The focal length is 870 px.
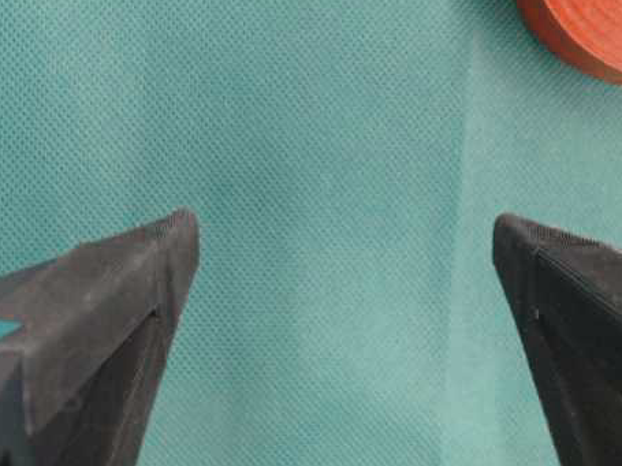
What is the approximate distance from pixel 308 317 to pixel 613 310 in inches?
4.24

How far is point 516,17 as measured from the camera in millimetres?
209

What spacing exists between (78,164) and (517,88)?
10.7 cm

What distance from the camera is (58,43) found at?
7.86 inches

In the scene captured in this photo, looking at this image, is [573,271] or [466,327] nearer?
[573,271]

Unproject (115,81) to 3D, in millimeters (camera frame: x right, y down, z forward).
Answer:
(-45, -35, 202)

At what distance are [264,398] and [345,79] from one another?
7.9 cm

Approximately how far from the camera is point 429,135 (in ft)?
0.690

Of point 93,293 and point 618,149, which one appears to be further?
point 618,149

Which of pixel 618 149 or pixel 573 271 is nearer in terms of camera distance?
pixel 573 271

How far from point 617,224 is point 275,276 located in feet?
0.284

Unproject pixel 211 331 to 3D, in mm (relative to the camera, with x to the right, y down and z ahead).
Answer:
(-24, 24, 210)

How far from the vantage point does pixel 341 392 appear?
214mm

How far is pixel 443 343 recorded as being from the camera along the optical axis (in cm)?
21.6

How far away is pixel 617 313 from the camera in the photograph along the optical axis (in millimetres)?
111

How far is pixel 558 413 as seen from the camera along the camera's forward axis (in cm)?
13.6

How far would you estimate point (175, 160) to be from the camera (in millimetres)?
205

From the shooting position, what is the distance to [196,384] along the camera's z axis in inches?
8.29

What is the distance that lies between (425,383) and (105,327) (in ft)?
0.387

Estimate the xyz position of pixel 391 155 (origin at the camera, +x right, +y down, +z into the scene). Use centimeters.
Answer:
(2.0, -1.9, 21.0)

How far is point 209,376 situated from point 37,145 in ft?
0.222
